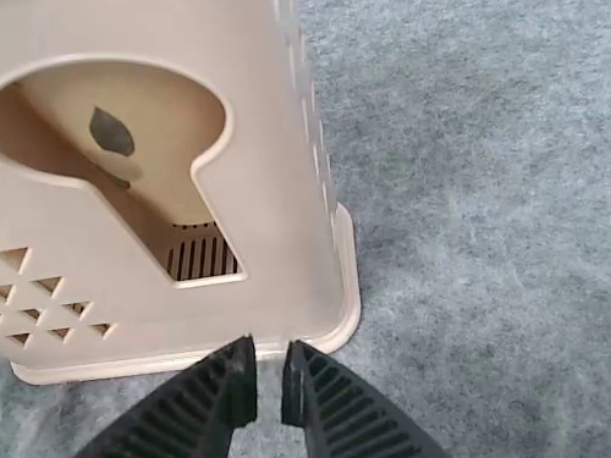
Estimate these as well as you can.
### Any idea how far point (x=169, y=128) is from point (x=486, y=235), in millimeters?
Approximately 129 millimeters

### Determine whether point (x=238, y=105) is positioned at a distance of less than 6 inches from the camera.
Yes

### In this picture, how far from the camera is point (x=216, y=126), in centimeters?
Approximately 12.7 centimeters

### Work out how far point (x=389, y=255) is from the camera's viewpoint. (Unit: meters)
Approximately 0.209 meters

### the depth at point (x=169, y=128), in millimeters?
Approximately 128 millimeters

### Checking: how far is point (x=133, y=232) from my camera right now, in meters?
Approximately 0.146 meters

